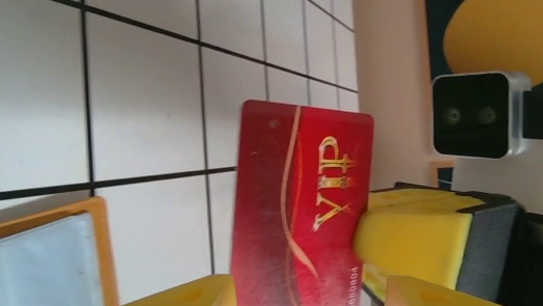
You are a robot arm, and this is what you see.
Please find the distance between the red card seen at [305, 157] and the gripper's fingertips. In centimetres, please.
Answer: approximately 4.1 centimetres
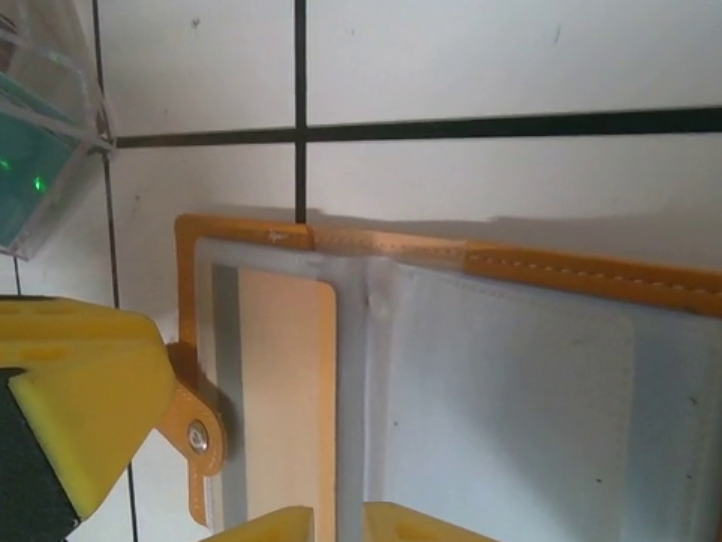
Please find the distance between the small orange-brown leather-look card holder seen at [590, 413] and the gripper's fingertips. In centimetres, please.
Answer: approximately 4.6 centimetres
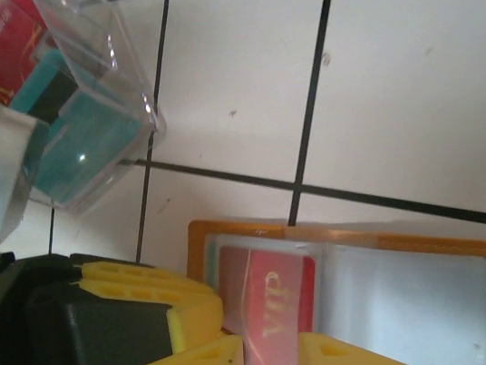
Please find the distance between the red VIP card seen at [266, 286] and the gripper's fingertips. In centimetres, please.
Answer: approximately 6.6 centimetres
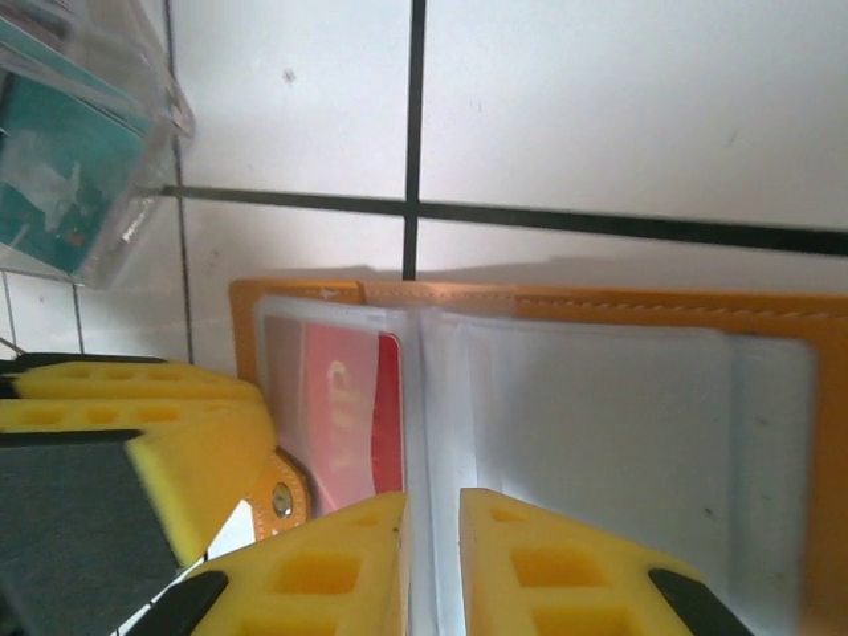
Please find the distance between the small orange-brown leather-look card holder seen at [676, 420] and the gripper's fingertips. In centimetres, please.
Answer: approximately 4.4 centimetres
